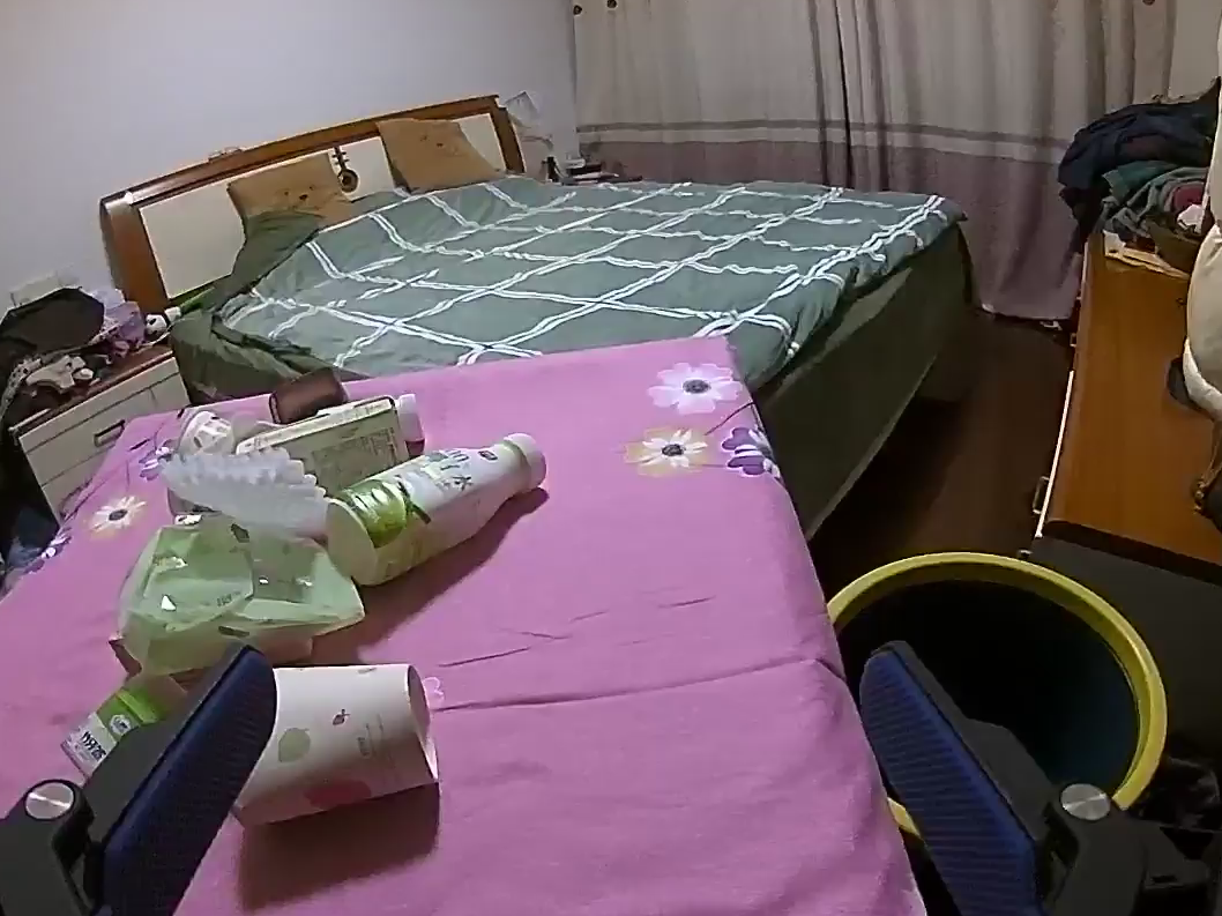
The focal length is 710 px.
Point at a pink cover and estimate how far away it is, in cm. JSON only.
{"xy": [653, 909], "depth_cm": 22.3}
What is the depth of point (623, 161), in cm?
349.1
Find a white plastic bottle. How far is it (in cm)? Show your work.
Position in the image: (429, 503)
Edges: (413, 460), (456, 543)
Span in the image = √((456 - 413)² + (543 - 460)²) = 93 px
True span ≈ 5.7 cm
Distance from the camera = focal length × true span / span in the image = 710 × 5.7 / 93 = 43.5 cm
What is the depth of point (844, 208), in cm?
193.7
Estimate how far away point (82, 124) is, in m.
1.84
